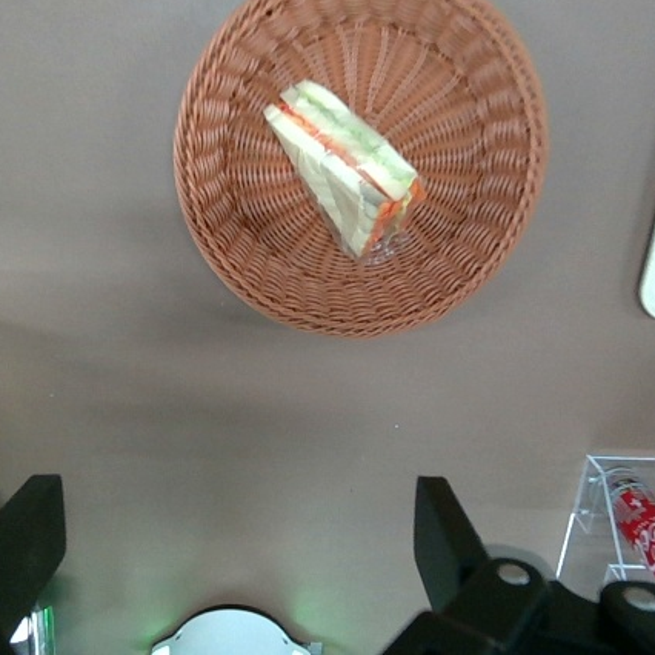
Which lateral direction increases the gripper's distance from the round reddish-brown basket located at (239,254)?
right
Considering only down and up in the image, which one backs the gripper off from the sandwich?
down
From the camera's perspective, does the sandwich sit right or left of the hand?
right
